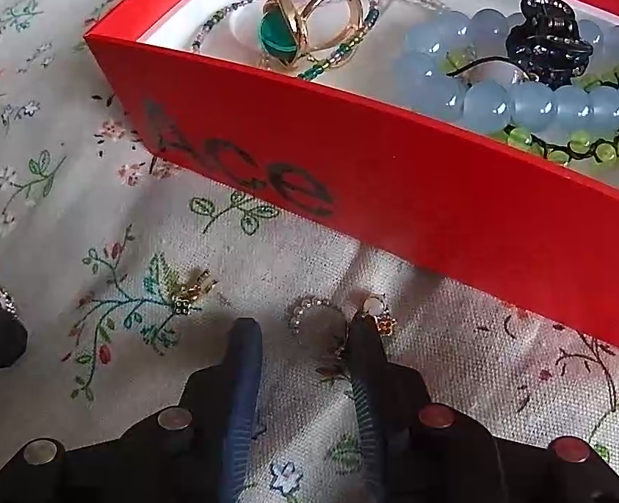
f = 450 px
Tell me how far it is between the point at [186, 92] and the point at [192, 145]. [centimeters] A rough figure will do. It comes to 3 centimeters.
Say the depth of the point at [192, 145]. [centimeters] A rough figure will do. It's about 13 centimeters away.
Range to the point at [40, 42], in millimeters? Close to 196 millimeters.
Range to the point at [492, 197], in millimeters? 84 millimeters or so.
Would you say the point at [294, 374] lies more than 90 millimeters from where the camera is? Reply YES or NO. YES
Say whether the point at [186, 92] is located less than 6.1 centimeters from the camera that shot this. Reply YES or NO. NO
